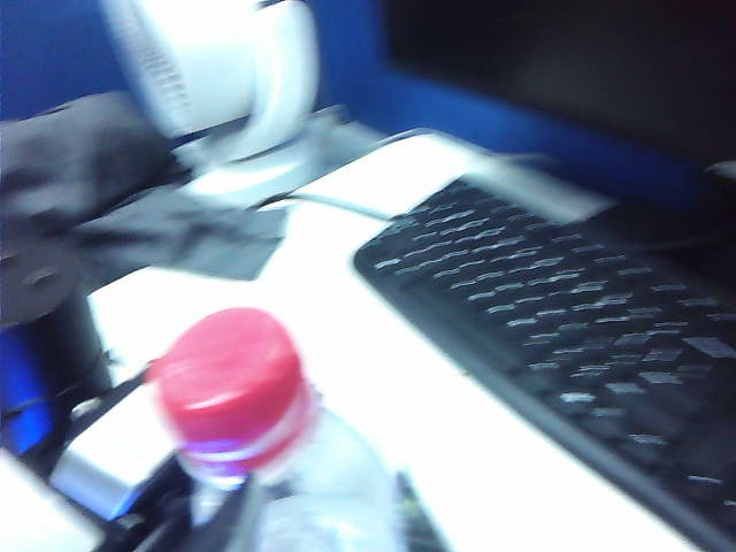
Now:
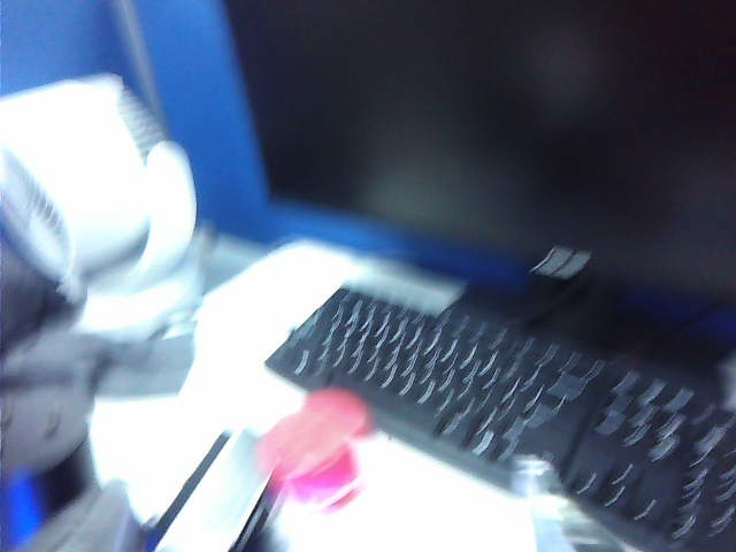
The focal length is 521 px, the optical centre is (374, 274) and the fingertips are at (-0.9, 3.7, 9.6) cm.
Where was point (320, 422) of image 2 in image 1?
[244, 334]
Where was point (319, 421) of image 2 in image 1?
[243, 333]
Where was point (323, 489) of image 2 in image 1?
[218, 439]
